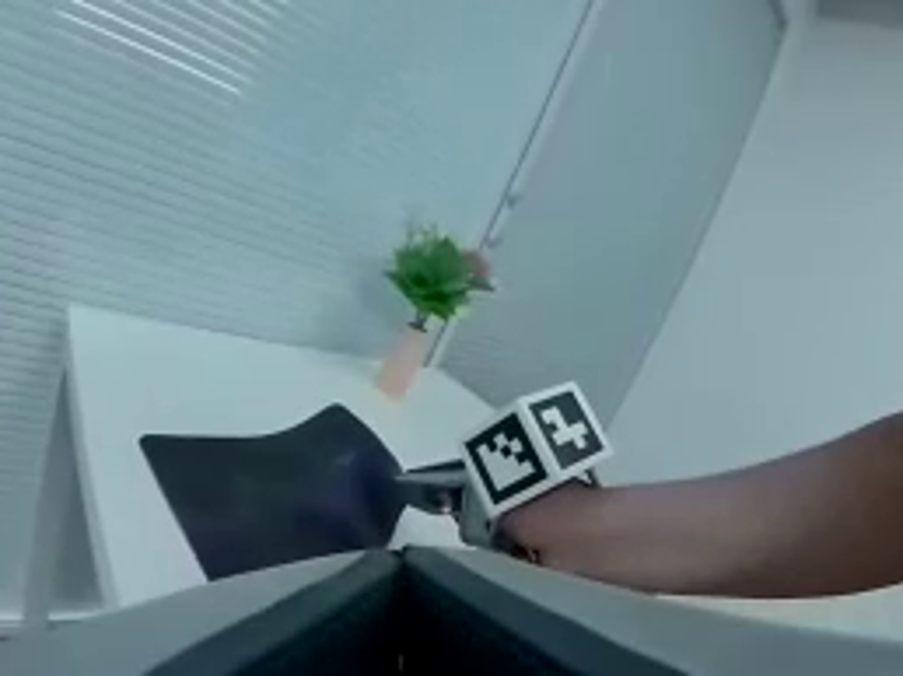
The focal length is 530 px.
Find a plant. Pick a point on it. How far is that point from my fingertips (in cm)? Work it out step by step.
Where the fingertips would meet: at (445, 520), depth ≈ 11.0 cm
Plant: at (432, 267), depth ≈ 87.7 cm
Ahead = object depth - fingertip depth = 87.7 - 11.0 = 76.7 cm
Right of the fingertips ≈ 3.1 cm
Down from the fingertips ≈ -7.0 cm
Straight-line distance = sqrt(ahead^2 + right^2 + down^2) = sqrt(76.7^2 + 3.1^2 + (-7.0)^2) = 77.1 cm
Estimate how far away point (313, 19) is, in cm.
80.0
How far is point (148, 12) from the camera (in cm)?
65.8
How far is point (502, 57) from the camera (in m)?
1.044
